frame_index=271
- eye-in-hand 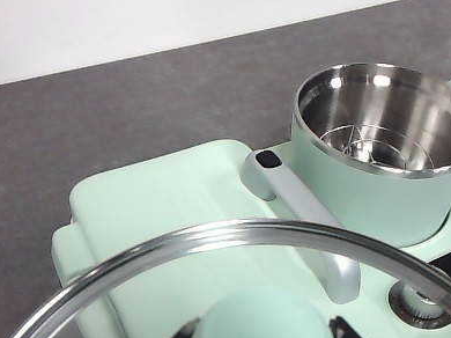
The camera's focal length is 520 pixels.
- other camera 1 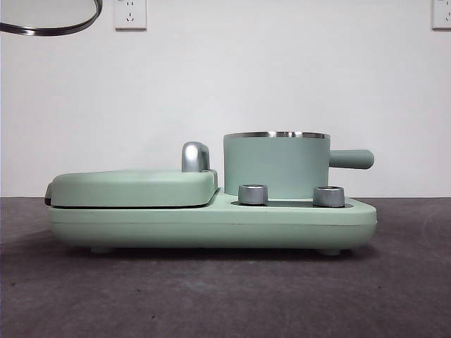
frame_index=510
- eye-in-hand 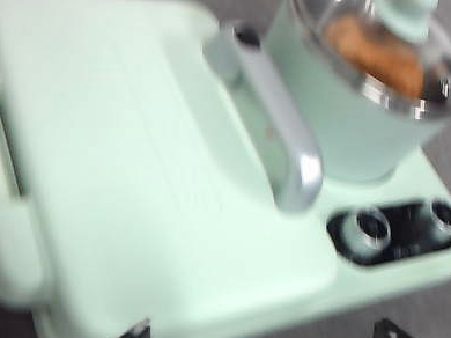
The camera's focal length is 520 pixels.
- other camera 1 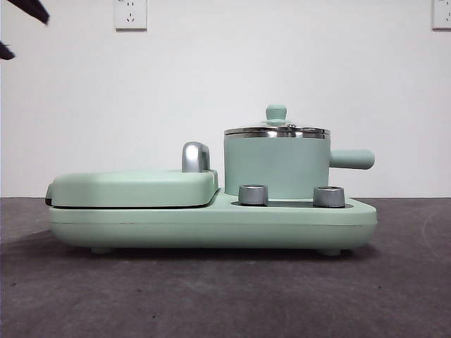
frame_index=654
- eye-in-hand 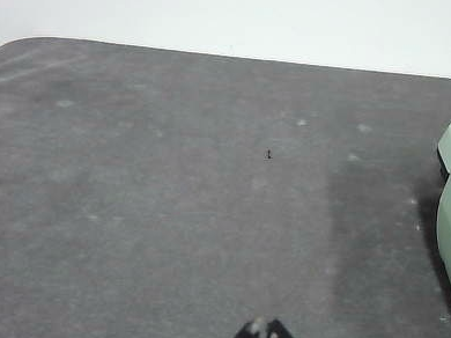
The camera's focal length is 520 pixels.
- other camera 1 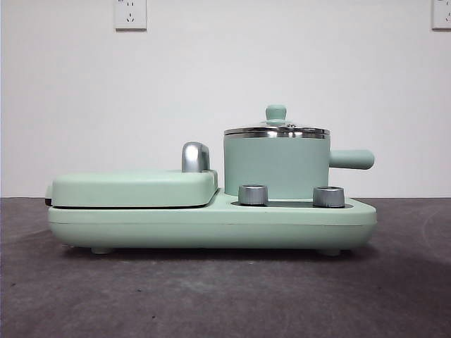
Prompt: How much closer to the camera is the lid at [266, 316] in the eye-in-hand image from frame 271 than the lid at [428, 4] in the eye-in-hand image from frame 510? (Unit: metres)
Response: 0.256

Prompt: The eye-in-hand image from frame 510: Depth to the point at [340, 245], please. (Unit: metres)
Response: 0.360

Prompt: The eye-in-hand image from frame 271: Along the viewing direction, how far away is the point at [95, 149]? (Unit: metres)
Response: 0.612

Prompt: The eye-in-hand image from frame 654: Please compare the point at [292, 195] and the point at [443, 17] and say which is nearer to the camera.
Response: point at [292, 195]

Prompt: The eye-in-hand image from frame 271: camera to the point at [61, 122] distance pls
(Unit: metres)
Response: 0.648

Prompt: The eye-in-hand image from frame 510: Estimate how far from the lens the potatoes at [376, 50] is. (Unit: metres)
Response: 0.389

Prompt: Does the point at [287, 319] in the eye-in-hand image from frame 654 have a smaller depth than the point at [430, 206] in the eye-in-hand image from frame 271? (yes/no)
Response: Yes.

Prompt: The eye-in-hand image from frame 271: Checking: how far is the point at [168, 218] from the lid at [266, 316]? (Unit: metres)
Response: 0.306

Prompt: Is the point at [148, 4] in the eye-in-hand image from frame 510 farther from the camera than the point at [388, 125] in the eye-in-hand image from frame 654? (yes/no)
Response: No.

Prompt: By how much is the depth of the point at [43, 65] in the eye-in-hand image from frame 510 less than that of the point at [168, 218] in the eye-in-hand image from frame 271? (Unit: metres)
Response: 0.091

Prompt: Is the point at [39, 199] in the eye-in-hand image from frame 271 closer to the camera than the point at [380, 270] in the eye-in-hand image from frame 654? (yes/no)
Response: No.

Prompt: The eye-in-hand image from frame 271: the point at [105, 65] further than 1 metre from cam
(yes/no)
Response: No.

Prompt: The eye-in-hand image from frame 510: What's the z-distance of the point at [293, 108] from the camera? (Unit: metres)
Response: 0.324

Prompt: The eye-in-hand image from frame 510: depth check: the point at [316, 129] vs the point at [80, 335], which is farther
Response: point at [316, 129]

